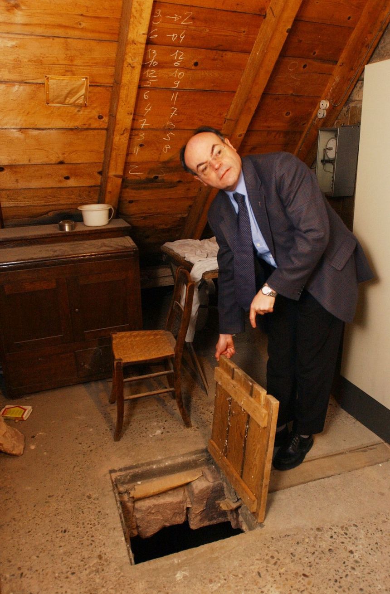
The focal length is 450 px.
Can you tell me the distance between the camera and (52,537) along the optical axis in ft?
5.69

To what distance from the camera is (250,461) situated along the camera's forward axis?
1.76 m

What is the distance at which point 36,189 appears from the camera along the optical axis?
2764 millimetres

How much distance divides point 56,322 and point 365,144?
6.06 feet

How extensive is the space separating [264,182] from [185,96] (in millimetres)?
1186

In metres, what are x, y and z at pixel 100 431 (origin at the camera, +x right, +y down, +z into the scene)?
(-0.49, 0.70, 2.33)

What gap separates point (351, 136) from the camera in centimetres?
265

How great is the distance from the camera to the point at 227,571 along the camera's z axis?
1.59 meters

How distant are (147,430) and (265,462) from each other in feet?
2.80

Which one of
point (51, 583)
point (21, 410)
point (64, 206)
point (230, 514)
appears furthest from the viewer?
point (64, 206)

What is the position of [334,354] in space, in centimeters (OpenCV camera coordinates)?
(62, 25, 199)

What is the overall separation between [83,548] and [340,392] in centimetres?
154

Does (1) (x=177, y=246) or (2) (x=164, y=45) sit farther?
(1) (x=177, y=246)

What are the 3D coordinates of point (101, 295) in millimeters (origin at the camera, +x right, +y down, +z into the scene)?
(-545, -7, 2609)

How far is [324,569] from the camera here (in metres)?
1.60

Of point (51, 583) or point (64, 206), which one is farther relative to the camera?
point (64, 206)

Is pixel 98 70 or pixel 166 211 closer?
pixel 98 70

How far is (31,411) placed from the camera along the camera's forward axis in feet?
8.20

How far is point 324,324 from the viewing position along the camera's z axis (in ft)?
6.16

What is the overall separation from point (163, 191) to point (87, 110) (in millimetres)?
819

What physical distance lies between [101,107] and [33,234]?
859 mm

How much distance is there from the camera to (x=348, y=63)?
2764 millimetres

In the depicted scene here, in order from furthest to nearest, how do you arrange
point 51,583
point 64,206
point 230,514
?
point 64,206, point 230,514, point 51,583
